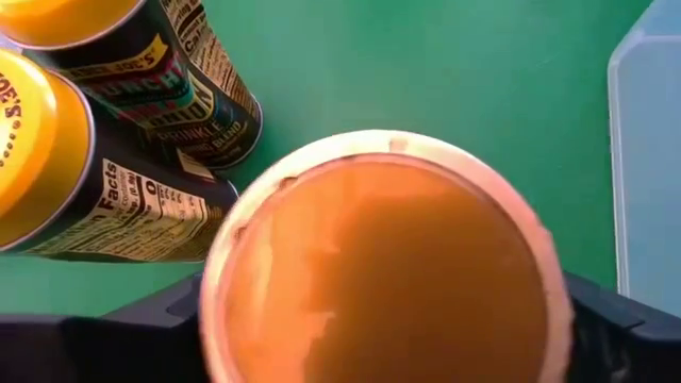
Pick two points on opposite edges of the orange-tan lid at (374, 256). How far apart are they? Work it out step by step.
True span ~ 6.6 cm
Edges: (209, 256), (557, 256)
Span in pixels = 557 - 209 = 348 px
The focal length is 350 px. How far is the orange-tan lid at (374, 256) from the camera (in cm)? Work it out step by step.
Distance from the camera = focal length * true span / span in pixels = 350 * 6.6 / 348 = 6.6 cm
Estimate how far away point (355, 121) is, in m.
0.184
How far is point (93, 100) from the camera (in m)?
0.094
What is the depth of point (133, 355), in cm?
4.7
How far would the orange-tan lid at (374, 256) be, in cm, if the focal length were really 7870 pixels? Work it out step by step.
Distance from the camera = focal length * true span / span in pixels = 7870 * 6.6 / 348 = 149.3 cm
